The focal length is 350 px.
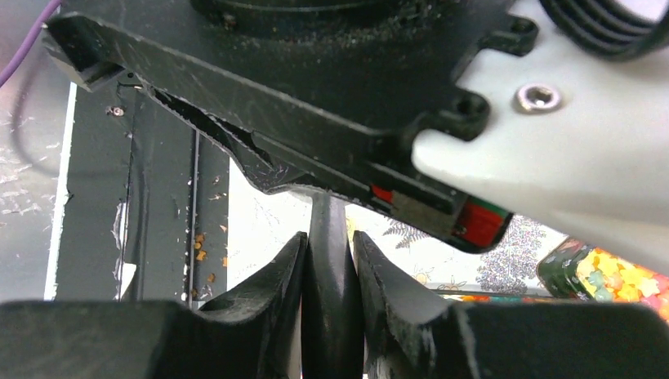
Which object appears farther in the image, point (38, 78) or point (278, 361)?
point (38, 78)

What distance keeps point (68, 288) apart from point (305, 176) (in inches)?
13.22

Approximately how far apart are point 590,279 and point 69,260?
0.53 meters

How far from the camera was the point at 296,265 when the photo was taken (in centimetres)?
10.7

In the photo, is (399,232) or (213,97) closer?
(213,97)

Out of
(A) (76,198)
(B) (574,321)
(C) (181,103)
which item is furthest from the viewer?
(A) (76,198)

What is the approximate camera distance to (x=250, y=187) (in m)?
0.37

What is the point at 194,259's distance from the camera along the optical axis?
35.8 centimetres

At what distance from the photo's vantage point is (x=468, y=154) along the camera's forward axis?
43mm

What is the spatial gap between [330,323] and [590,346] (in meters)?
0.08

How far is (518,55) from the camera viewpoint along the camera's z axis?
0.164ft

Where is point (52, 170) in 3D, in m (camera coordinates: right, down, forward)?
(-0.283, -0.019, 0.350)

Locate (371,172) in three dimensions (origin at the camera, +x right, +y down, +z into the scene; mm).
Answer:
(5, -2, 49)

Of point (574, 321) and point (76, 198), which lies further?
point (76, 198)

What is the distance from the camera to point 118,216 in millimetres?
345

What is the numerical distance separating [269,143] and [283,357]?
1.95 inches

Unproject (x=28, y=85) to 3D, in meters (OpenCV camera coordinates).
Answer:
(-0.320, -0.109, 0.367)

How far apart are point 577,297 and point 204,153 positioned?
0.40 metres

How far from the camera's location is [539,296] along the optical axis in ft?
1.21

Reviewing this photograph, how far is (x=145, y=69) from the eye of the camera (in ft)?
0.22

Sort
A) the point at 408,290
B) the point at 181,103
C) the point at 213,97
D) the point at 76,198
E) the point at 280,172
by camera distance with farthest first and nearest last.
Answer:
the point at 76,198 → the point at 280,172 → the point at 181,103 → the point at 408,290 → the point at 213,97

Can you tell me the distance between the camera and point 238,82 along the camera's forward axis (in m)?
0.05

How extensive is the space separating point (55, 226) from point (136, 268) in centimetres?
8.9
